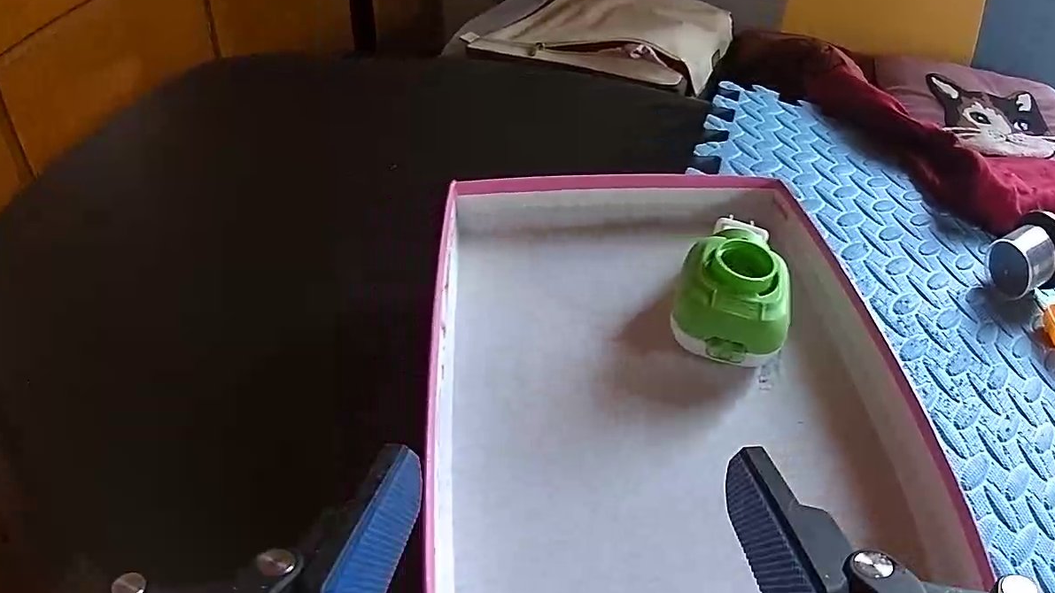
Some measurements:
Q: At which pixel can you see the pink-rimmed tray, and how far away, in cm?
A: 635,516, 18.5cm
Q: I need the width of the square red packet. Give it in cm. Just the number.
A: can't see any square red packet
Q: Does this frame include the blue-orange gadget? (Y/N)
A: N
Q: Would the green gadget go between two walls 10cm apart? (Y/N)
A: Y
